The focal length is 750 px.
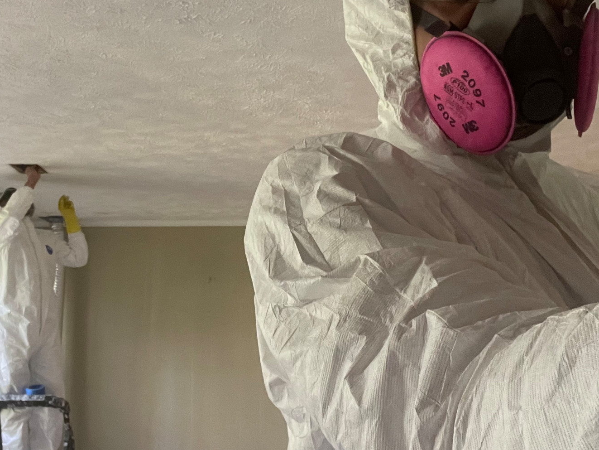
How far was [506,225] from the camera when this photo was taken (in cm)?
104

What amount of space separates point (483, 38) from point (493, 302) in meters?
0.58

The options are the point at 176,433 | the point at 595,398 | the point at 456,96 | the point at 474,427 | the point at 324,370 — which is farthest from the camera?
the point at 176,433

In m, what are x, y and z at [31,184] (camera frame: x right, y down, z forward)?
(-1.73, -0.26, 4.70)

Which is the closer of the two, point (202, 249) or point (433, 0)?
point (433, 0)

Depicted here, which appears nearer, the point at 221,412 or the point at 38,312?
the point at 38,312

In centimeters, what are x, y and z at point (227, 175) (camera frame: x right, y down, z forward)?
(-50, -35, 516)

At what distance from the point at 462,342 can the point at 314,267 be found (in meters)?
0.22

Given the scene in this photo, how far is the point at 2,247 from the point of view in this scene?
16.0 ft

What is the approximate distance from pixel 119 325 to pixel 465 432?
6702 mm

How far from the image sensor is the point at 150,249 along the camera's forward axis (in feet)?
23.1

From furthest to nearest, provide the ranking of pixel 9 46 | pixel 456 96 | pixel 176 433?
pixel 176 433 > pixel 9 46 > pixel 456 96

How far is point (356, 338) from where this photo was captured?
0.72m

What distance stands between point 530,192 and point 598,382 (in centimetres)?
74

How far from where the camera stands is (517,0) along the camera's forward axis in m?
1.13

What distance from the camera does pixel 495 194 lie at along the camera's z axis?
3.60 feet

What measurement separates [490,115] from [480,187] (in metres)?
0.10

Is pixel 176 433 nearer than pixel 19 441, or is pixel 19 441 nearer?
pixel 19 441

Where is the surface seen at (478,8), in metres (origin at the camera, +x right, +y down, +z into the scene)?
(0.27, -0.33, 1.14)

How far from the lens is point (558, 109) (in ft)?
3.82

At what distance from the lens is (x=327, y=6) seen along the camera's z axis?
253 cm

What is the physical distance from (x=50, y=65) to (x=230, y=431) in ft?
15.2

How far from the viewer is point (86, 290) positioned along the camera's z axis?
705cm
